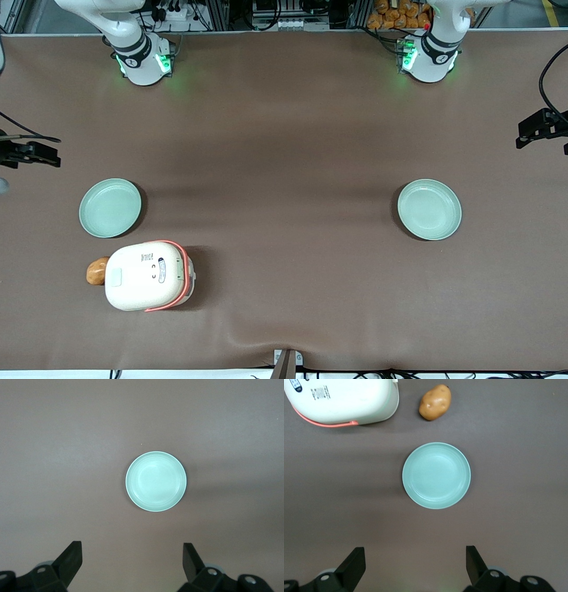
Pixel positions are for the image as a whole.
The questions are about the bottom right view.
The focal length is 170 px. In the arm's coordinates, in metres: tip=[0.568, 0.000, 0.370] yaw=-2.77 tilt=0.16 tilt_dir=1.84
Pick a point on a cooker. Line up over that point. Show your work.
Cooker: at (346, 398)
Where the gripper would land: (427, 469)
Error right in the image ≈ -0.135 m
Error up in the image ≈ 0.161 m
Image right, in the arm's axes = (cos(yaw), sin(yaw)) = (cos(-2.77), sin(-2.77)) = (-0.932, -0.363)
Image up, in the arm's axes = (-sin(yaw), cos(yaw)) = (0.363, -0.932)
Move = error right × image right + error up × image up = -0.135 × (-0.932, -0.363) + 0.161 × (0.363, -0.932) = (0.184, -0.101) m
Goal = tip + move = (0.568, 0.000) + (0.184, -0.101) = (0.752, -0.101) m
Distance to move = √(0.184² + (-0.101)²) = 0.210 m
Already lined up (within 0.02 m)? 0.210 ≥ 0.02, so no
